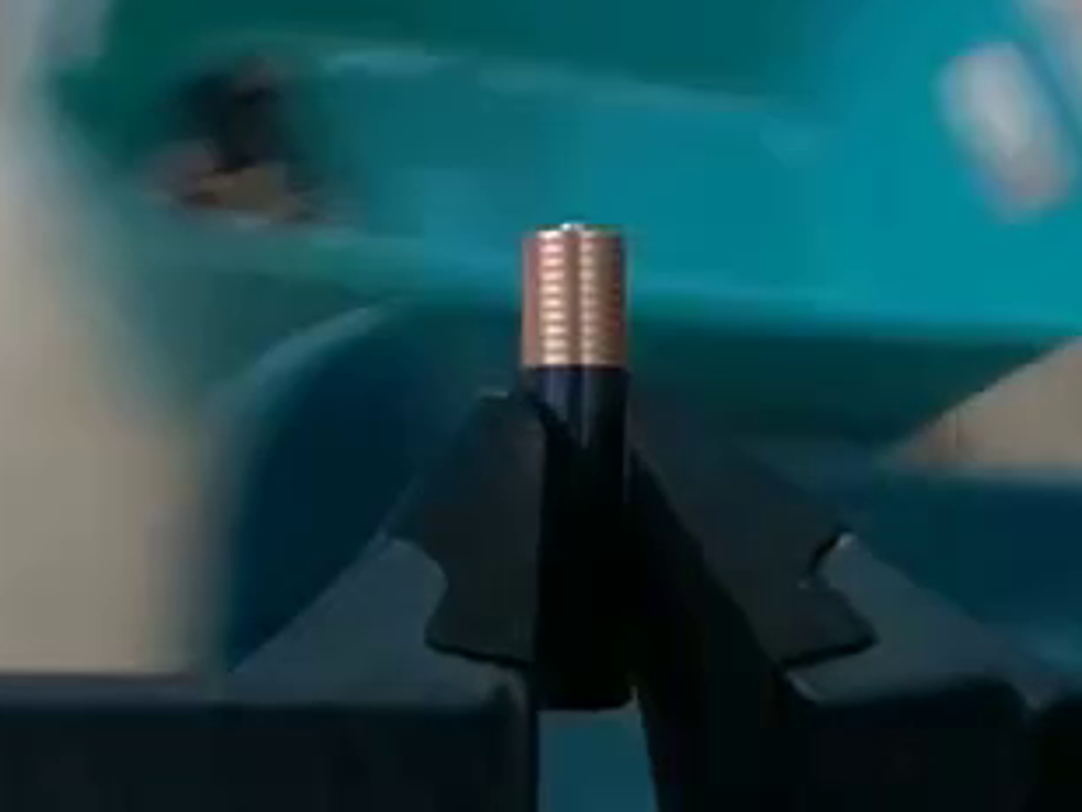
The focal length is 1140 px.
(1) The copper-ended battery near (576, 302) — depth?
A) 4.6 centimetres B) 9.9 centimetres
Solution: B
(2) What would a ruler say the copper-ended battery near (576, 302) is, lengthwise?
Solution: 1.3 centimetres.
